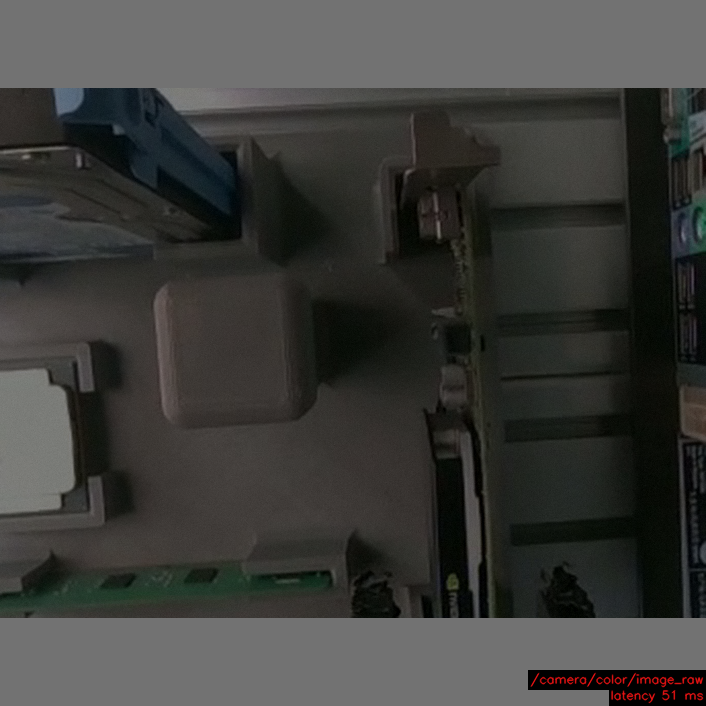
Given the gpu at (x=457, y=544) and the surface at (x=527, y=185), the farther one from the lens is the surface at (x=527, y=185).
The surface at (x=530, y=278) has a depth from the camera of 11.7 inches.
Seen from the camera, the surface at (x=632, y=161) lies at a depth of 10.8 inches.
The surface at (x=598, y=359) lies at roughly 11.7 inches from the camera.
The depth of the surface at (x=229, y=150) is 10.2 inches.
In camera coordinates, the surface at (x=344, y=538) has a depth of 11.6 inches.
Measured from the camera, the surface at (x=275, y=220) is 11.2 inches away.
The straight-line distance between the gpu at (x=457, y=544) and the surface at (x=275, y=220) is 5.2 inches.
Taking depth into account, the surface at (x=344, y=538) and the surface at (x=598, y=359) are 4.5 inches apart.
